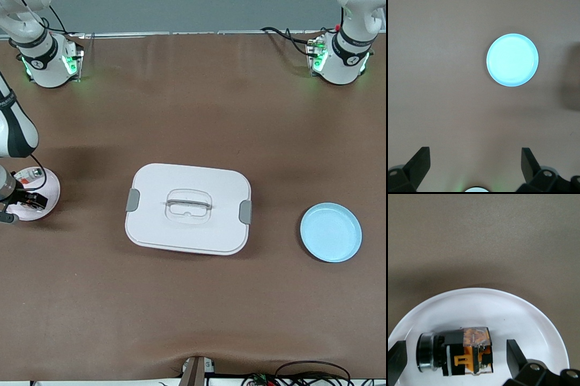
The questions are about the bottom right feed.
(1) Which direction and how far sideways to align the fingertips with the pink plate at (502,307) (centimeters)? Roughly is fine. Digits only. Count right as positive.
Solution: 4
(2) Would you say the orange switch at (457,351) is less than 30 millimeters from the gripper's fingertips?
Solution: Yes.
